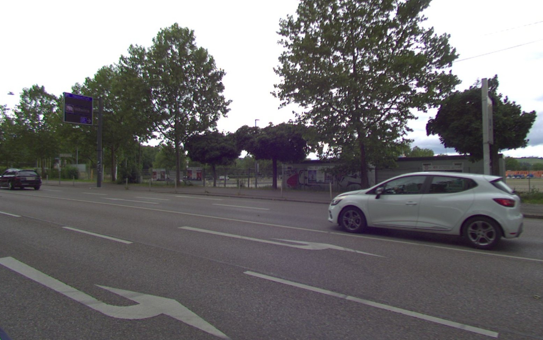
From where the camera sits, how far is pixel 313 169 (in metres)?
23.6

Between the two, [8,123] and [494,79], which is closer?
[494,79]

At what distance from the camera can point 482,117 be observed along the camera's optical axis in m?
16.6

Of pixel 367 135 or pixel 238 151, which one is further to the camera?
pixel 238 151

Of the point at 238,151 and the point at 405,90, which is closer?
the point at 405,90

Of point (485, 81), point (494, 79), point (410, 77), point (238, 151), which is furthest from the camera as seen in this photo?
point (238, 151)

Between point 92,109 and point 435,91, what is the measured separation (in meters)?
26.7

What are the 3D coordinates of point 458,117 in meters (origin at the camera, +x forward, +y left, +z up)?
(16.88, -9.08, 2.46)

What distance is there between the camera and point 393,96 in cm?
1662

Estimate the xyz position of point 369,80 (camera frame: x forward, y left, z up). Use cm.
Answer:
(1698, -482, 425)

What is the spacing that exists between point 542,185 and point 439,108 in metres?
12.4

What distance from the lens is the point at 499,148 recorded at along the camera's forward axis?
16940 mm

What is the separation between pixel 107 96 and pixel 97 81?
86.4 inches

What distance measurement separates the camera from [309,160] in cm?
2679

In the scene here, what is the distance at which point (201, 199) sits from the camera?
17.8 meters

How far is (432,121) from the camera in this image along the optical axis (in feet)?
58.3

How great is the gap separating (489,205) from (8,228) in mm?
10308

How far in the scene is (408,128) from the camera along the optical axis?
20419 millimetres

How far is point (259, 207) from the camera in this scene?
13768 mm

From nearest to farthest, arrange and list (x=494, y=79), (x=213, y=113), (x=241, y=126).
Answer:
(x=494, y=79) → (x=241, y=126) → (x=213, y=113)

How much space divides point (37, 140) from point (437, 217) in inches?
2044

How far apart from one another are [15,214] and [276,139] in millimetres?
14452

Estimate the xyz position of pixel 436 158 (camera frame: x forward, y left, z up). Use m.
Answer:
(21.51, -10.16, 0.68)
